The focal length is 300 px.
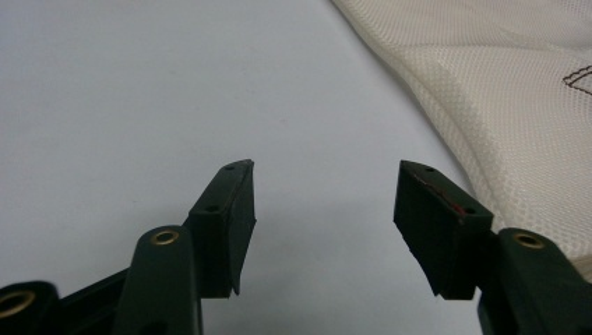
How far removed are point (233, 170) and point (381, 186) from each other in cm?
10.2

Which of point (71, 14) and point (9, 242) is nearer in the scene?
point (9, 242)

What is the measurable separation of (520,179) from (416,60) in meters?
0.10

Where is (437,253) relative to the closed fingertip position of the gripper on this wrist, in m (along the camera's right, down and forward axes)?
(0.028, 0.015, -0.034)

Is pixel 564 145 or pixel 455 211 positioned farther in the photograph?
pixel 564 145

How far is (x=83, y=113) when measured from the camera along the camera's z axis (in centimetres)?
16.6

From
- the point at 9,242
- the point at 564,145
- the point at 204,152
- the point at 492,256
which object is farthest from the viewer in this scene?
the point at 564,145

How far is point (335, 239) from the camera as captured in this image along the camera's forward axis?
14.5 cm

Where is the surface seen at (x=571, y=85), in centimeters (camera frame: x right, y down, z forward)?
(24.0, -7.1, 26.2)

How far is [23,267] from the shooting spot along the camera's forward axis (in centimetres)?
11.6

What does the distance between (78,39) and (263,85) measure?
12.8 cm

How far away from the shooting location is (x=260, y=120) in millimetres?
186

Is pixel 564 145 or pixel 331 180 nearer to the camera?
pixel 331 180

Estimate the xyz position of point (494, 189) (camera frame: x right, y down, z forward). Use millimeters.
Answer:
(115, 12, 174)

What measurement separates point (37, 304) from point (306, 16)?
0.923 ft

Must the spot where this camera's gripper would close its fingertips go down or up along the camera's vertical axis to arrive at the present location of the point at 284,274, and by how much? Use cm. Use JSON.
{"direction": "down", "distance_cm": 3.9}

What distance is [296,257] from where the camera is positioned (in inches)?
5.39

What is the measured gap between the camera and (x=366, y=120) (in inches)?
7.96

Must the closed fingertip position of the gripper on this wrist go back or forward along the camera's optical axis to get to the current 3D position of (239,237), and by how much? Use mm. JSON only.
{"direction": "back", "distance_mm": 32}

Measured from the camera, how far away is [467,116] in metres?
0.19

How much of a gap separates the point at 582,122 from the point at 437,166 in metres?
0.16

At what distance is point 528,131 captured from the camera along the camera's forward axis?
22.0cm

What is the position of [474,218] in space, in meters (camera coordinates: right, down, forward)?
(0.042, 0.012, 0.071)

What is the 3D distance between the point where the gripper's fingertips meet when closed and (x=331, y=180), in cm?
5.4

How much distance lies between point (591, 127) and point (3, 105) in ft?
1.31

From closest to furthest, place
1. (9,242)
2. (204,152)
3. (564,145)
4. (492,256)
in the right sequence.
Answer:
(492,256)
(9,242)
(204,152)
(564,145)

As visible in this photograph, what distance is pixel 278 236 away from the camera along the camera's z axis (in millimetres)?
142
